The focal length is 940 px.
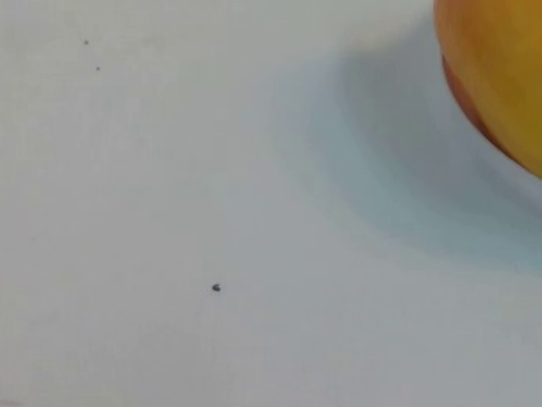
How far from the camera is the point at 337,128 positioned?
34.0 centimetres

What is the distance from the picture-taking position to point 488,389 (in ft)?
0.826

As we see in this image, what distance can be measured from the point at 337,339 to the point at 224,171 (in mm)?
86

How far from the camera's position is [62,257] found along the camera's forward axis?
0.312 meters

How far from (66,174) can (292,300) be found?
0.105m

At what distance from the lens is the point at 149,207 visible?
0.323 metres

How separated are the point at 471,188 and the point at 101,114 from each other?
145 mm

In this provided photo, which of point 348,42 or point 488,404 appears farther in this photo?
point 348,42

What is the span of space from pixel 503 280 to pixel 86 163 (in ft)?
0.510

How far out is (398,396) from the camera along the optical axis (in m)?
0.254

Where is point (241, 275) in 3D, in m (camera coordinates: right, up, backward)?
(-0.009, -0.022, -0.294)

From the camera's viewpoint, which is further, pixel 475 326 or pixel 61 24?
pixel 61 24

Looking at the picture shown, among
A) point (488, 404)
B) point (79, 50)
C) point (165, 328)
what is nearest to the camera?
point (488, 404)

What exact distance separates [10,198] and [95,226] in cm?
3.7

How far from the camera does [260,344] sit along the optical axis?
0.899 feet

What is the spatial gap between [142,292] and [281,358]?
0.053 m

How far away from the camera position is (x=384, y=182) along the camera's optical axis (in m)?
0.316

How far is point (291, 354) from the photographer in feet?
0.884

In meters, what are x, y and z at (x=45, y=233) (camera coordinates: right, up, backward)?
(-0.074, -0.010, -0.321)

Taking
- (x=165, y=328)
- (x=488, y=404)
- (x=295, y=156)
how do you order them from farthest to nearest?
(x=295, y=156) > (x=165, y=328) > (x=488, y=404)

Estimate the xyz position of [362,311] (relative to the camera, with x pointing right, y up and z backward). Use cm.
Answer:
(2.7, -3.2, -27.7)

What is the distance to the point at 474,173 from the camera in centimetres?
31.3

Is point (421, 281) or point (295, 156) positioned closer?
point (421, 281)
